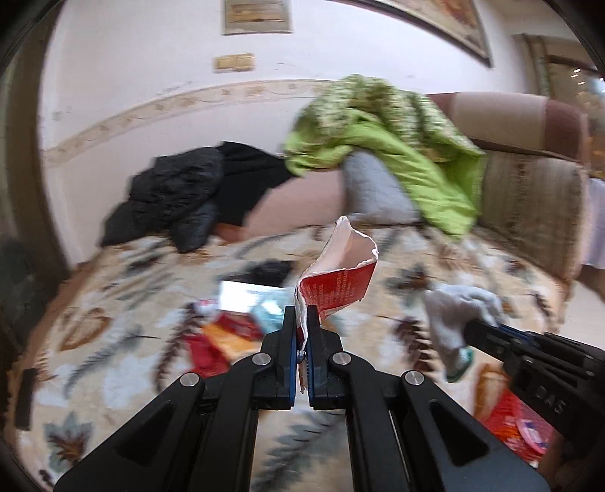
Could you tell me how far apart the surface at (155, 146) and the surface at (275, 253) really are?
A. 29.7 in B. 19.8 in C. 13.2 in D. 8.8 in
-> A. 29.7 in
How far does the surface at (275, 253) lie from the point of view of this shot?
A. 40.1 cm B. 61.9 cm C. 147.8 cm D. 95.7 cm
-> B. 61.9 cm
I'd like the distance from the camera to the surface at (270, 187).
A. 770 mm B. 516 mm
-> A. 770 mm
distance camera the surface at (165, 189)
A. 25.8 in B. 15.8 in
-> A. 25.8 in
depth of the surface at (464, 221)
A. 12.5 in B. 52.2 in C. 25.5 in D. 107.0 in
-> C. 25.5 in
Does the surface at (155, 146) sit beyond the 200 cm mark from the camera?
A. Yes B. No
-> B. No
